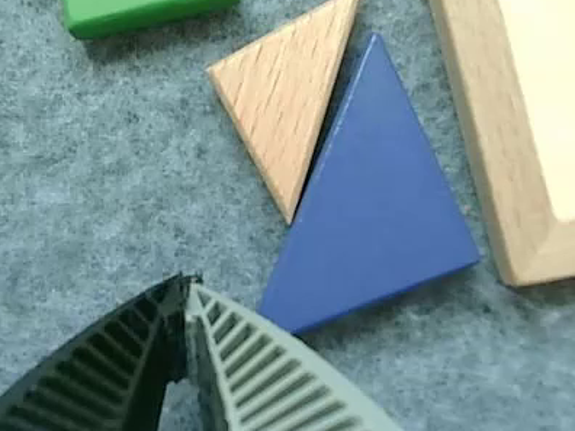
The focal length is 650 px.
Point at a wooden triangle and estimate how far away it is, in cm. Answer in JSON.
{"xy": [275, 83], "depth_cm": 12.4}
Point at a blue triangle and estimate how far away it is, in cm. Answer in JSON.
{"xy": [378, 228], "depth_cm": 12.0}
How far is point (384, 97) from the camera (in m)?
0.12
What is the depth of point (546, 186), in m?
0.12
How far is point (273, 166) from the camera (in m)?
0.12
